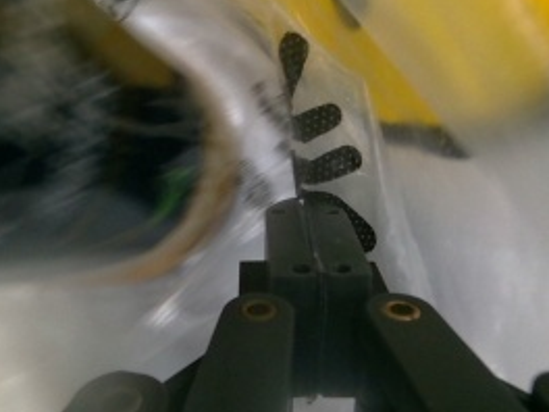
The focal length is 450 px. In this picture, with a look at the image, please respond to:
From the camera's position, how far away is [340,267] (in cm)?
7.8

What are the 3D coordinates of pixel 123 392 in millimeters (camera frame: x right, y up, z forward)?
(-19, -23, 55)

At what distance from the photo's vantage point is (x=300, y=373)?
7.7 cm

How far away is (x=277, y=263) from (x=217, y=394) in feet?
0.096

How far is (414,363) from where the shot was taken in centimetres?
5.7

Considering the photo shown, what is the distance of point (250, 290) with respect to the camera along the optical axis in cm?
8.2

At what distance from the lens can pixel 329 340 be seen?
0.076 meters

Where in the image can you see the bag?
(321,163)

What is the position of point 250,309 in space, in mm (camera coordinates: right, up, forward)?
(-4, -16, 70)

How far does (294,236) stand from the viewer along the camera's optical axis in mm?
88

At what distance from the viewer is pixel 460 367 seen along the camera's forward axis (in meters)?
0.057

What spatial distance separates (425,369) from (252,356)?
0.071 feet

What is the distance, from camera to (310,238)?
0.286 feet

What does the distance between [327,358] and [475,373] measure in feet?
0.087
